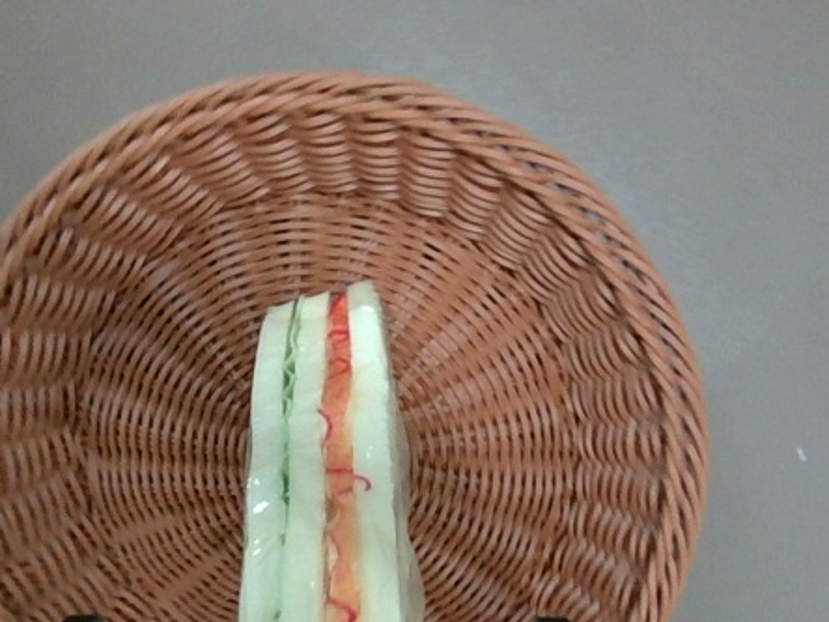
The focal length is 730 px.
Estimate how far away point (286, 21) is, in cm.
29.6
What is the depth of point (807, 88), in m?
0.294
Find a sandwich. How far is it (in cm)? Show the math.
Pixel: (322, 501)
Opposite edges: (245, 511), (406, 511)
Size in pixels = 406 - 245 = 161 px
Physical size ≈ 5.2 cm
Depth = focal length × physical size / size in pixels = 730 × 5.2 / 161 = 23.6 cm
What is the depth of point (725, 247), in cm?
30.5
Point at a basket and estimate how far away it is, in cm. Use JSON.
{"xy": [77, 275], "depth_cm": 28.4}
